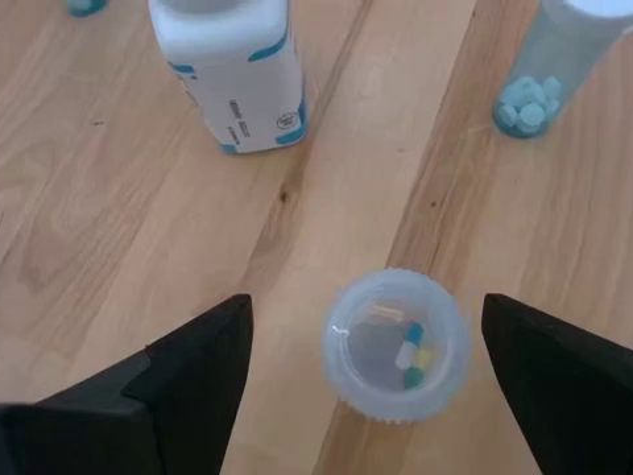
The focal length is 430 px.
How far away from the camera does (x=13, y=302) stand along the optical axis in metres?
0.161

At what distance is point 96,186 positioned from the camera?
0.563ft

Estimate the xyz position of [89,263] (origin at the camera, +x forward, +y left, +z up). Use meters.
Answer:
(0.163, 0.086, -0.010)

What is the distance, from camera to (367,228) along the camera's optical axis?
0.157 m

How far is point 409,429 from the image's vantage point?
137mm

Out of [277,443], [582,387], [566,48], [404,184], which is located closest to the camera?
[582,387]

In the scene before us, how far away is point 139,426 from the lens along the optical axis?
5.7 centimetres

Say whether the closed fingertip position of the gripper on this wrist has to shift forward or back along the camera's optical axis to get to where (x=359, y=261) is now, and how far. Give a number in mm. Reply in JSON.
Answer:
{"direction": "forward", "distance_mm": 44}

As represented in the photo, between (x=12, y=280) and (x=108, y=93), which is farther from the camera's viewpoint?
(x=108, y=93)

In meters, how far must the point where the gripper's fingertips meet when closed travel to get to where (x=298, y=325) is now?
0.045

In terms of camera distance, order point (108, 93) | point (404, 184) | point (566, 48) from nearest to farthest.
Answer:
point (566, 48), point (404, 184), point (108, 93)

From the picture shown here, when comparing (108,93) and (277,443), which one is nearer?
(277,443)

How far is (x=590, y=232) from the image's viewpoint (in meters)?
0.149

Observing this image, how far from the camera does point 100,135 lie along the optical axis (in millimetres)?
178

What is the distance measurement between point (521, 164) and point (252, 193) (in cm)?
10.2

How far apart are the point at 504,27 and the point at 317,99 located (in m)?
0.084

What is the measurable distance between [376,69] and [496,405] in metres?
0.134

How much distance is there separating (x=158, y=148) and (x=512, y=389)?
15.1cm

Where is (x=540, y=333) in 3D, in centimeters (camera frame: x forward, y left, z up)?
(7.8, -4.2, -1.8)

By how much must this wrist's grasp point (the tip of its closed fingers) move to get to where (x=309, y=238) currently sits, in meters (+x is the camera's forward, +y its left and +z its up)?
(0.048, 0.015, 0.020)

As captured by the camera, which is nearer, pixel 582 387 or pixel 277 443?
pixel 582 387

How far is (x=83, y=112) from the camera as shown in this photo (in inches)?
7.16

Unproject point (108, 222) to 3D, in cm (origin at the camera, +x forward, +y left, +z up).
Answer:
(16.7, 8.1, 0.6)

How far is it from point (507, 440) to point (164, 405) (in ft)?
0.379

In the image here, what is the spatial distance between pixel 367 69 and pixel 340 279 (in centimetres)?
8.8

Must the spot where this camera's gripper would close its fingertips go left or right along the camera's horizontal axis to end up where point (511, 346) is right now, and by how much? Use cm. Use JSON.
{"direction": "right", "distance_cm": 2.9}

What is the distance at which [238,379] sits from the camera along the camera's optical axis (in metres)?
0.095
